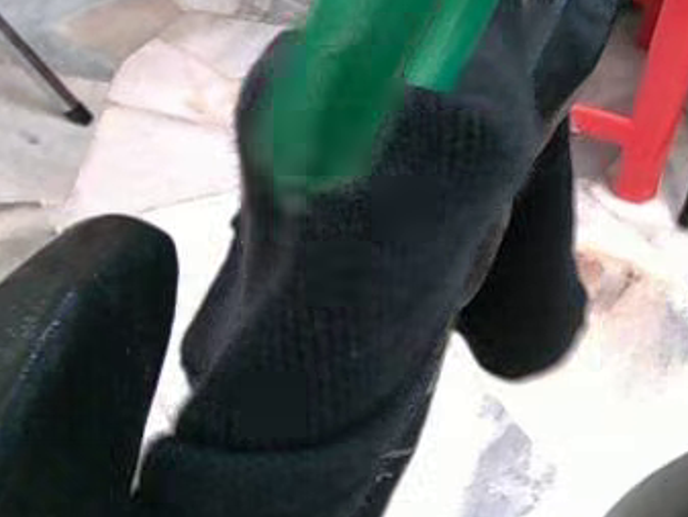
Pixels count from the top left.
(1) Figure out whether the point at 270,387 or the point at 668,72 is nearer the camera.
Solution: That would be the point at 270,387.
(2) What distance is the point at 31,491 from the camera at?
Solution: That's 6 centimetres.
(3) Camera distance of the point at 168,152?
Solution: It's roughly 115 centimetres from the lens.
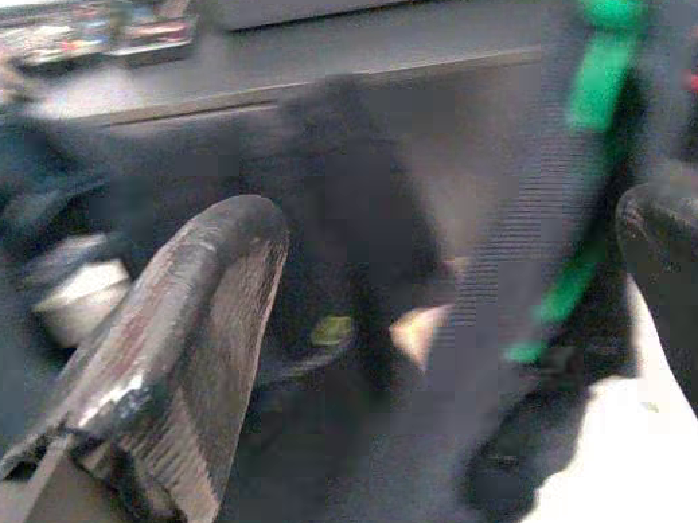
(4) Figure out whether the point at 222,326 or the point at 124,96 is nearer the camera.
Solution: That would be the point at 222,326.
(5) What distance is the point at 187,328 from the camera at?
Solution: That's 6 centimetres.
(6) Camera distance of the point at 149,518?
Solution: It's roughly 6 centimetres from the lens.
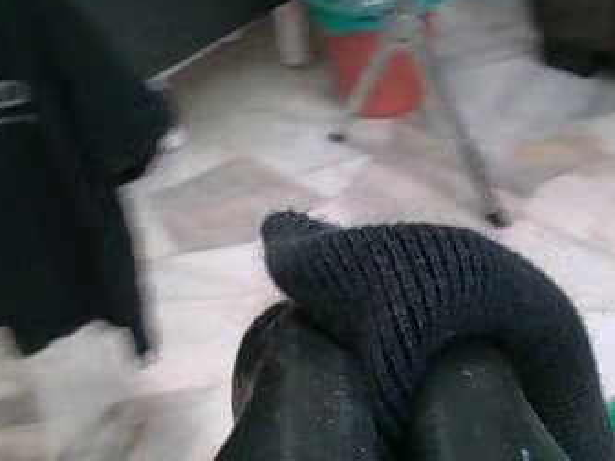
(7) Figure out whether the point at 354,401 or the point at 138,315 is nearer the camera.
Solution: That would be the point at 354,401.
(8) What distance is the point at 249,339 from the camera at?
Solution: That's 10 centimetres.
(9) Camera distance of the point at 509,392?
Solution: It's roughly 7 centimetres from the lens.
